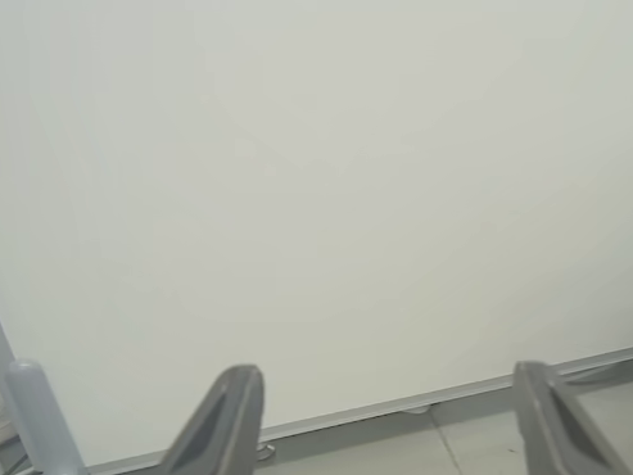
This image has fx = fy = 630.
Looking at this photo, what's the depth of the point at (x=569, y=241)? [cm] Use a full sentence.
The point at (x=569, y=241) is at a depth of 78.0 cm.
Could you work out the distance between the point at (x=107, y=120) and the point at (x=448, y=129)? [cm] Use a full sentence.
The straight-line distance between the point at (x=107, y=120) and the point at (x=448, y=129) is 34.6 cm.
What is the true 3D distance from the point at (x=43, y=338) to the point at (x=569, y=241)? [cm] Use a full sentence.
Measured point to point, the point at (x=43, y=338) and the point at (x=569, y=241) are 62.6 cm apart.
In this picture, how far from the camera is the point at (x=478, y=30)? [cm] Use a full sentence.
The point at (x=478, y=30) lies at roughly 66.2 cm from the camera.
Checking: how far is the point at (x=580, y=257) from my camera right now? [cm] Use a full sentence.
From the lens, the point at (x=580, y=257) is about 79.2 cm away.
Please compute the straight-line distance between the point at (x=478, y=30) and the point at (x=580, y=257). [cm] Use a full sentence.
The real-world distance between the point at (x=478, y=30) and the point at (x=580, y=257) is approximately 32.5 cm.
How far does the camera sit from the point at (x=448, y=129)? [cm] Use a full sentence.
Judging by eye, the point at (x=448, y=129) is 69.6 cm from the camera.
